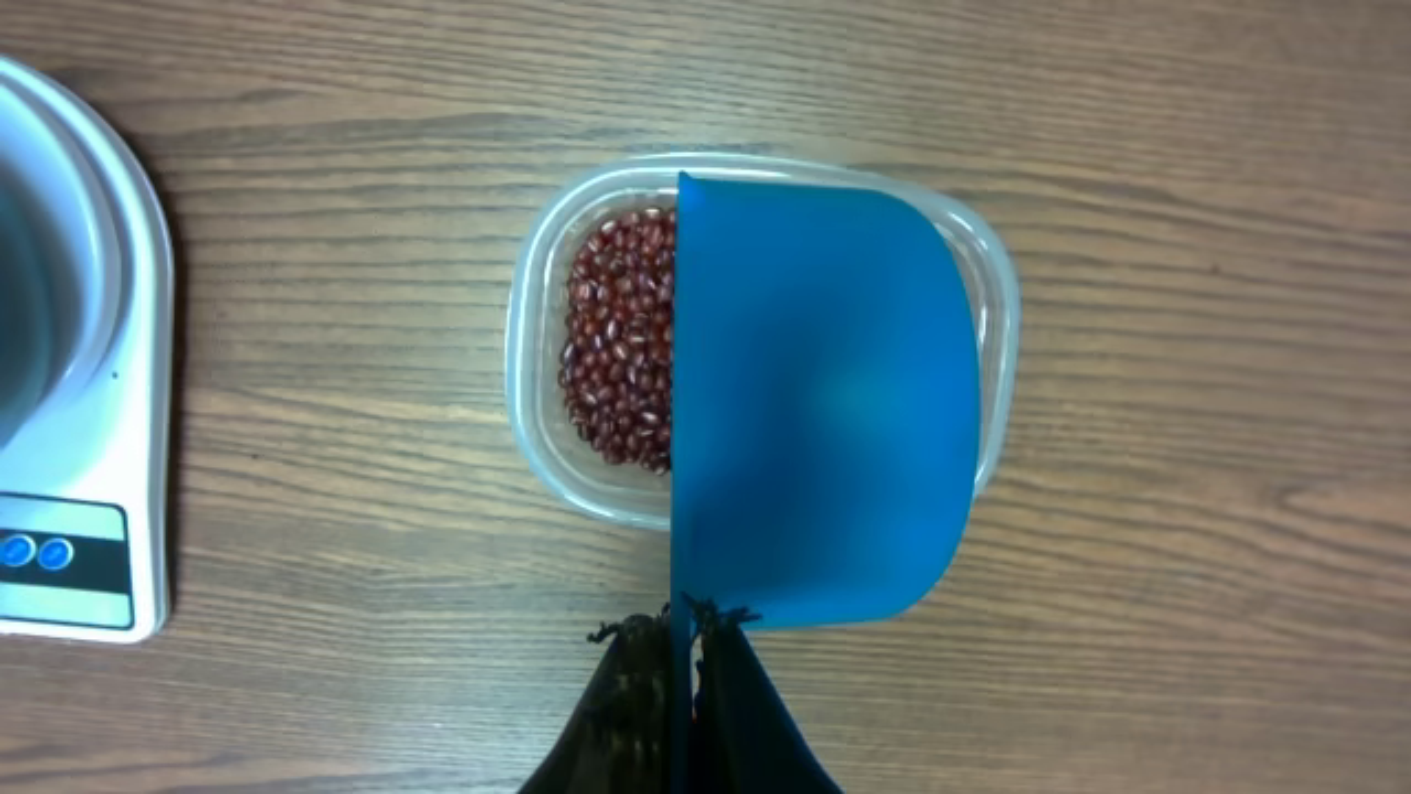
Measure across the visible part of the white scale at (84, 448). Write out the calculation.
Real span ≈ 20.7 cm
Edge pixels: (87, 106), (87, 638)
Apparent span = 638 − 106 = 532 px
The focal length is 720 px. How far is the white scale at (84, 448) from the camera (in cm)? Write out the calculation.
Distance from the camera = focal length × real span ÷ apparent span = 720 × 20.7 ÷ 532 = 28.0 cm
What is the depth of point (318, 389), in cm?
29.3
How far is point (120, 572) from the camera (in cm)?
28.1
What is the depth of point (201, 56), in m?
0.276
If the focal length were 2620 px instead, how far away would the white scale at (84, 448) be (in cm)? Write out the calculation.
Distance from the camera = focal length × real span ÷ apparent span = 2620 × 20.7 ÷ 532 = 101.9 cm
